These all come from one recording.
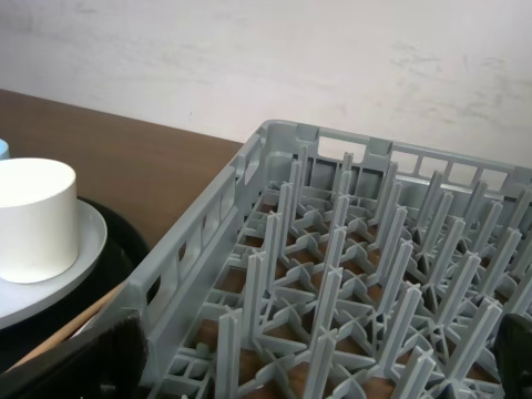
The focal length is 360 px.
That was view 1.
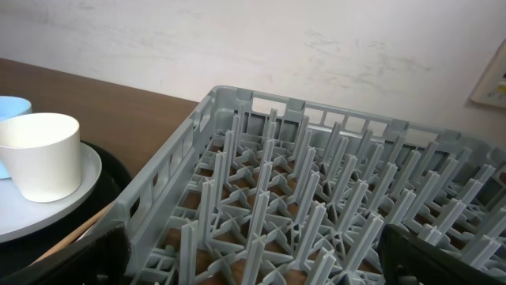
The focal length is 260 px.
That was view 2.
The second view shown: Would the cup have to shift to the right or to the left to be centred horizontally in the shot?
right

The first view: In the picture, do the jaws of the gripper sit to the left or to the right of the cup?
right

